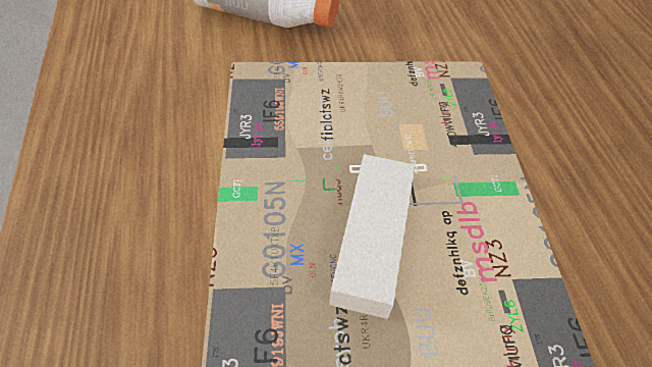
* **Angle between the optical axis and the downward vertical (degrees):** 36
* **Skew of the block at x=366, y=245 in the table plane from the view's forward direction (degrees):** 10
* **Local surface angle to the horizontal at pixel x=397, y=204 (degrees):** 0
